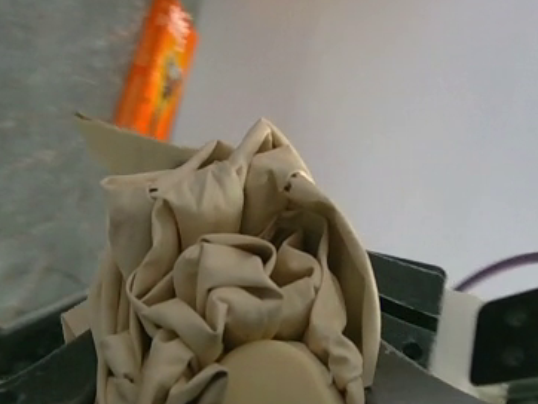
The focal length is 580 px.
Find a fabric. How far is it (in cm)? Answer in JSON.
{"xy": [231, 251], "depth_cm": 9.3}
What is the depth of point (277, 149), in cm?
10.9
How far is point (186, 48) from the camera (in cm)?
70.6
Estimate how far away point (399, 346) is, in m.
0.225
